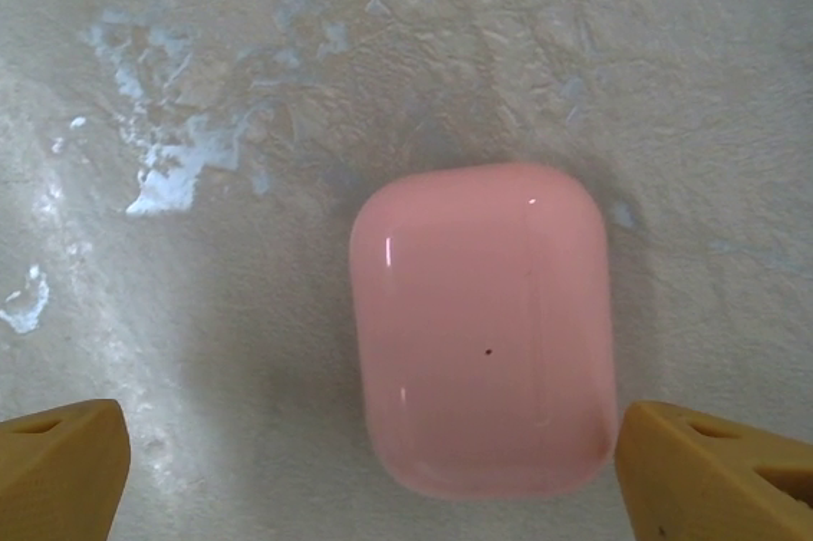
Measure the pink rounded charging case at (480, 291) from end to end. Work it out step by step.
Real size ≈ 5.7 cm
Opposite edges: (472, 167), (495, 497)
Apparent size = √((495 − 472)² + (497 − 167)²) = 331 px
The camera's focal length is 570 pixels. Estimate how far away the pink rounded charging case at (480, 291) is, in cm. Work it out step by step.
Depth = focal length × real size / apparent size = 570 × 5.7 / 331 = 9.8 cm
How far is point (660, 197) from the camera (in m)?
0.11
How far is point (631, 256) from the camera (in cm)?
11.0
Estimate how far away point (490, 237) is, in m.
0.09
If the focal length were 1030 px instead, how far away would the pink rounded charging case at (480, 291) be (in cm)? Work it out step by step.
Depth = focal length × real size / apparent size = 1030 × 5.7 / 331 = 17.7 cm
